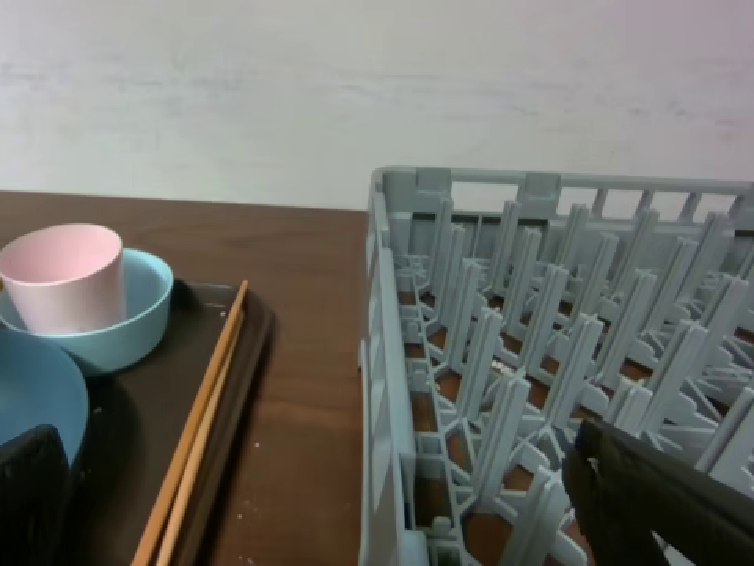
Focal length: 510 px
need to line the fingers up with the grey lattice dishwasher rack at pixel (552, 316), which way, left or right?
Right
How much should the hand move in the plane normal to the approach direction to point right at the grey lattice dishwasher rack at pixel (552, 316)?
Right 15.7 centimetres / down 8.7 centimetres
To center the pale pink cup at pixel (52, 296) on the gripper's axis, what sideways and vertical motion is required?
Left 15.2 centimetres / down 6.2 centimetres
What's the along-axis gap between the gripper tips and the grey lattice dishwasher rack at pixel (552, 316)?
21.9 centimetres
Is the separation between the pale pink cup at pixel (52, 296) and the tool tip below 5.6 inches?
No
